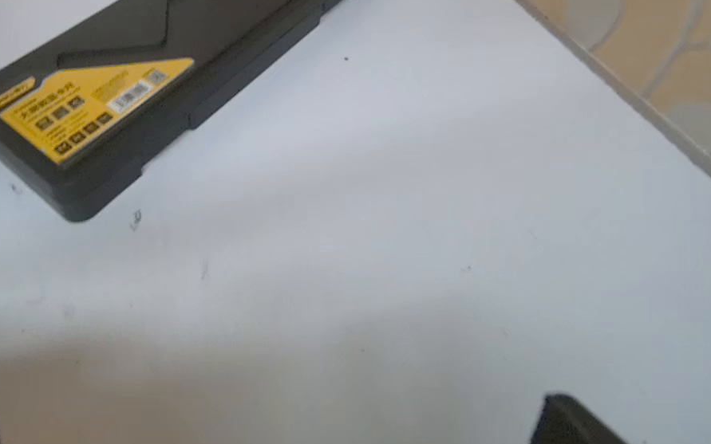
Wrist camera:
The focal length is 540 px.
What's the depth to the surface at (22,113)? roughly 209 millimeters
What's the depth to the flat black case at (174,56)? roughly 240 millimeters
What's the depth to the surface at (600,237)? roughly 247 millimeters
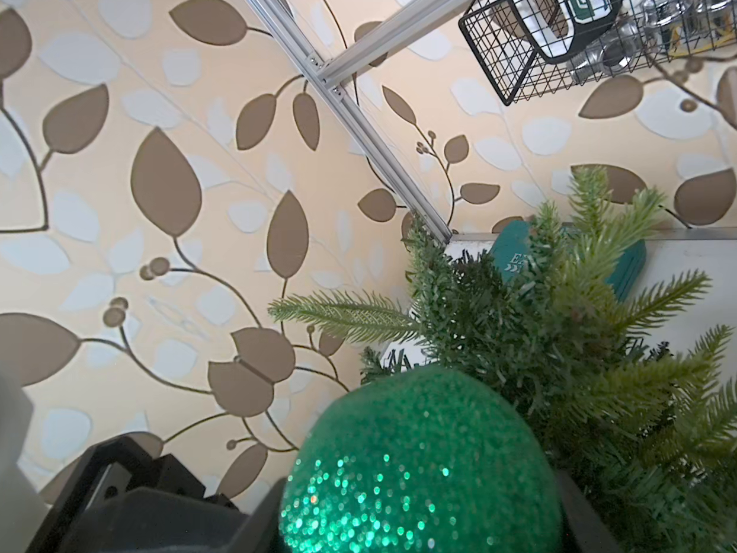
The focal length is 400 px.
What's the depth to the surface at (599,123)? roughly 503 millimeters
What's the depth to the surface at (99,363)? roughly 631 millimeters
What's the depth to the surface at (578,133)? roughly 531 millimeters
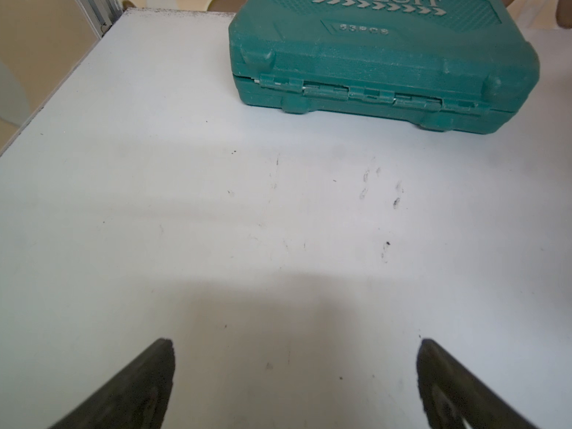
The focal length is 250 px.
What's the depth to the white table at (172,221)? roughly 173 millimeters
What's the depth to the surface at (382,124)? roughly 216 millimeters
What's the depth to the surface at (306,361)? roughly 130 millimeters
